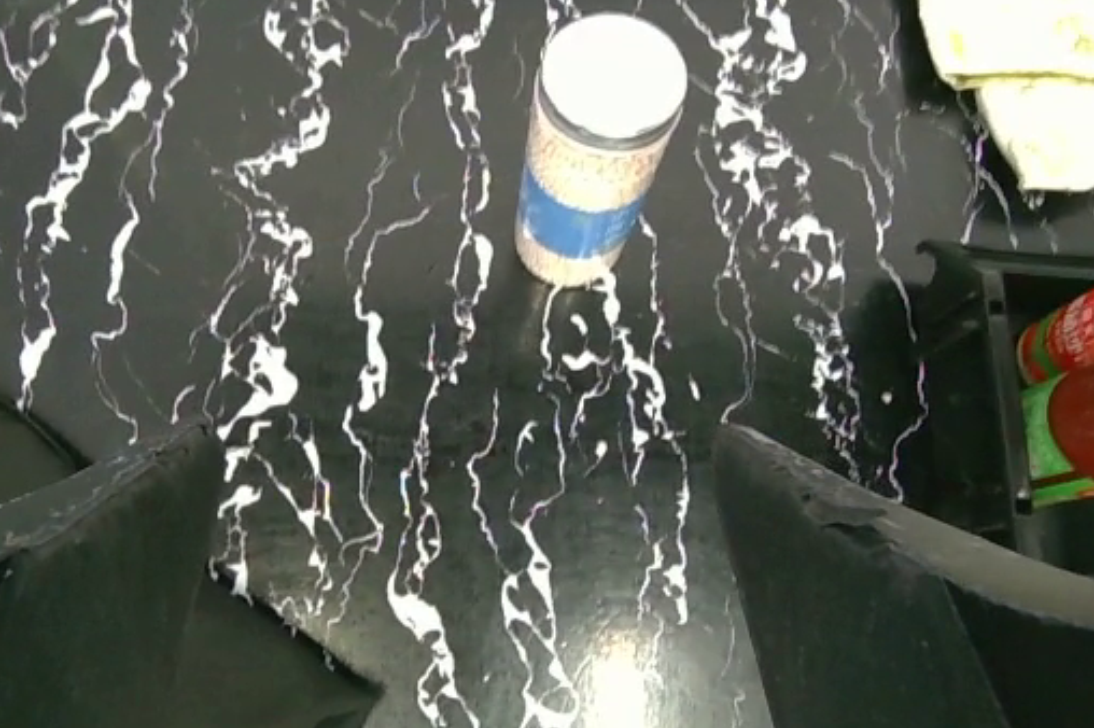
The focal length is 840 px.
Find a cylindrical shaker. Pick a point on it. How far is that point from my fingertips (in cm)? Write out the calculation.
Where the fingertips would meet: pixel (472, 444), depth ≈ 14.9 cm
Cylindrical shaker: pixel (612, 78), depth ≈ 32.2 cm
Forward = object depth - fingertip depth = 32.2 - 14.9 = 17.3 cm
Right of the fingertips ≈ 5.2 cm
Down from the fingertips ≈ -11.8 cm
Distance = sqrt(forward^2 + right^2 + down^2) = sqrt(17.3^2 + 5.2^2 + (-11.8)^2) = 21.6 cm
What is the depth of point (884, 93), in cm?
50.2
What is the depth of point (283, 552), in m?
0.408
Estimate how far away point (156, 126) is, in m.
0.482
